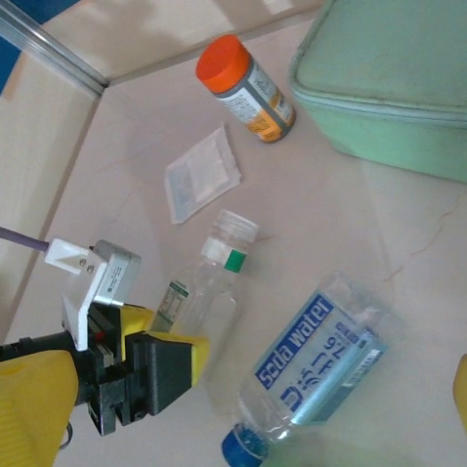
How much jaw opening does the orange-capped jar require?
about 2 inches
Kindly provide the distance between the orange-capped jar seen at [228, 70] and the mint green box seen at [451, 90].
about 8 inches
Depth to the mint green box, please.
about 9 inches
